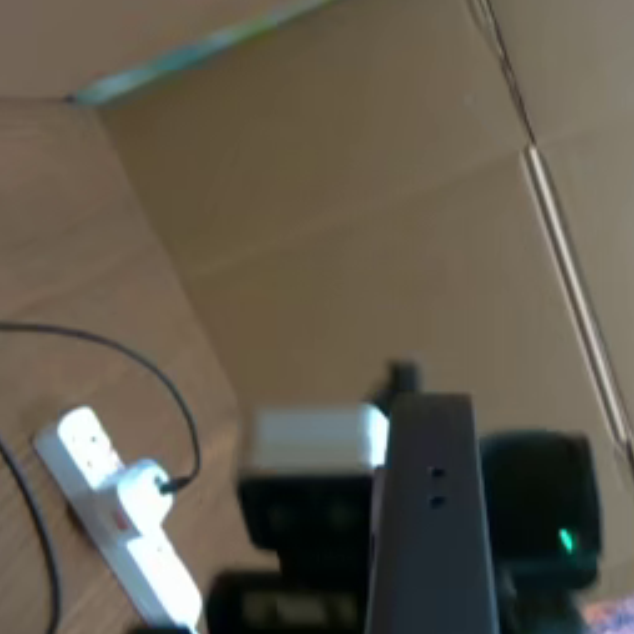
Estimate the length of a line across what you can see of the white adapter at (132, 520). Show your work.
True span ≈ 6.7 cm
Opposite edges: (97, 542), (171, 496)
Apparent span = √((171 - 97)² + (542 - 496)²) = 87 px
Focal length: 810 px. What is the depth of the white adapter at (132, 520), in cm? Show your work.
Depth = focal length × true span / apparent span = 810 × 6.7 / 87 = 62.4 cm
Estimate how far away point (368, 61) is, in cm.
86.8
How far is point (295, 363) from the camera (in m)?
1.01
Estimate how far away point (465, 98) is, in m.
0.88
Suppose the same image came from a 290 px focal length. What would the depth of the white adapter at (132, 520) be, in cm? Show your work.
Depth = focal length × true span / apparent span = 290 × 6.7 / 87 = 22.3 cm
